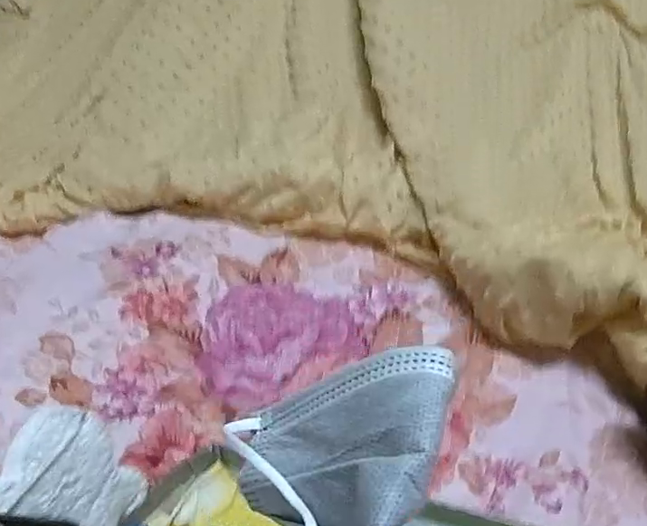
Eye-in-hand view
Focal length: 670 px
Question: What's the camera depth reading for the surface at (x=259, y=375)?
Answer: 50.8 cm

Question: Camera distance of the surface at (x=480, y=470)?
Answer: 46.0 cm

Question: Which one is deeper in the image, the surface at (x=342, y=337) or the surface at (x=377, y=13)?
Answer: the surface at (x=377, y=13)

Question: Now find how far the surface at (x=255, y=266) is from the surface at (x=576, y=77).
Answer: 48.0 cm

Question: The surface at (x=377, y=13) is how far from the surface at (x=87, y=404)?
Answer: 56.4 cm

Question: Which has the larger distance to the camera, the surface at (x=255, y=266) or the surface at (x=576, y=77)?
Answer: the surface at (x=576, y=77)

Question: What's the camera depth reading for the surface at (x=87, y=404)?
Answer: 44.9 cm

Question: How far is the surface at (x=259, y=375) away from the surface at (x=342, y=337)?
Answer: 7.6 cm

